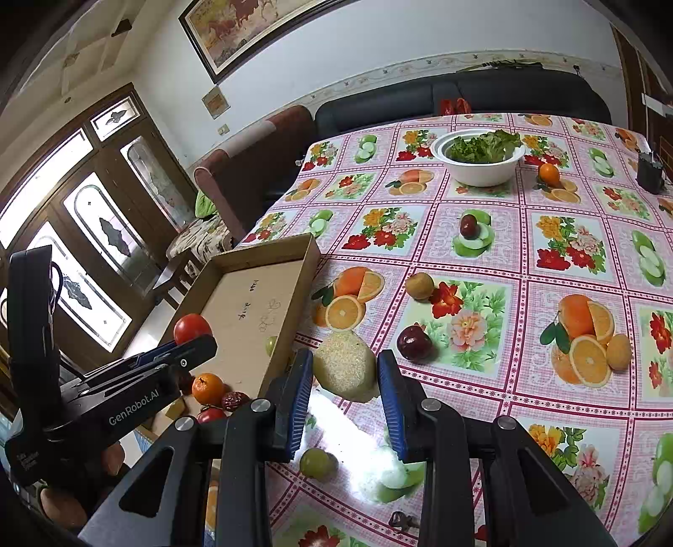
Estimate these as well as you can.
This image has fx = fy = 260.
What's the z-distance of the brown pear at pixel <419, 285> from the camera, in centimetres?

23.2 centimetres.

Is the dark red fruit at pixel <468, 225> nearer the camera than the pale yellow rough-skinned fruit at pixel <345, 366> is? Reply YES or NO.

NO.

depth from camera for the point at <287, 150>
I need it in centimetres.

152.9 centimetres.

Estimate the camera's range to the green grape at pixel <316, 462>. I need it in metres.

0.160 metres.

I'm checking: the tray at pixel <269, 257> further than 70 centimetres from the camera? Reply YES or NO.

NO.

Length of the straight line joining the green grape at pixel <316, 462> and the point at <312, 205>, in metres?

0.421 metres.

